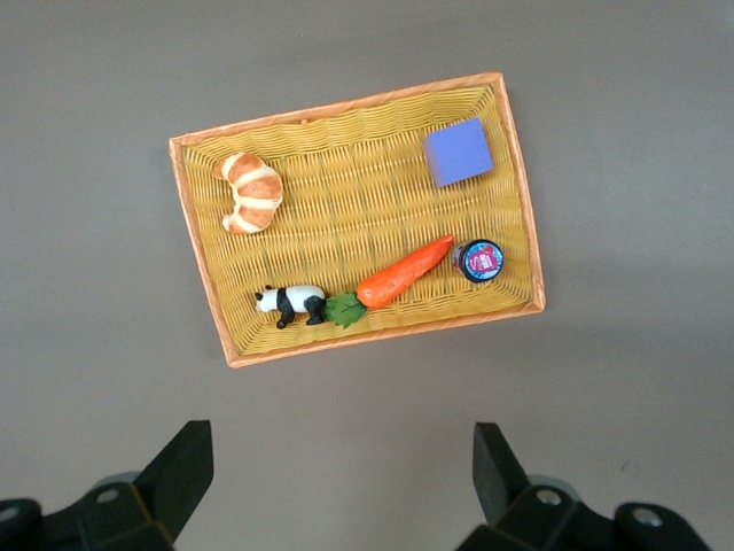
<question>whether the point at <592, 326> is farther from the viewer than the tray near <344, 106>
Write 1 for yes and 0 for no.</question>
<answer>1</answer>
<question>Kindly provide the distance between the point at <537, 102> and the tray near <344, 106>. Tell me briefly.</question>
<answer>distance from the point at <537, 102> to the tray near <344, 106> is roughly 24.9 centimetres</answer>
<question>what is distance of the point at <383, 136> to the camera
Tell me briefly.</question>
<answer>In this image, the depth of the point at <383, 136> is roughly 56.3 centimetres.</answer>
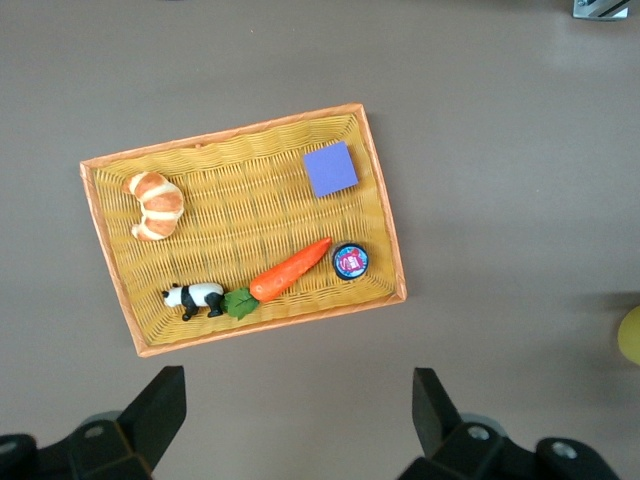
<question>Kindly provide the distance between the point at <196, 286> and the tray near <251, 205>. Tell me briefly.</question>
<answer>distance from the point at <196, 286> to the tray near <251, 205> is roughly 14.7 centimetres</answer>
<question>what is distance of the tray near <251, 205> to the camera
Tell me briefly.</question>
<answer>In this image, the depth of the tray near <251, 205> is roughly 59.3 centimetres.</answer>
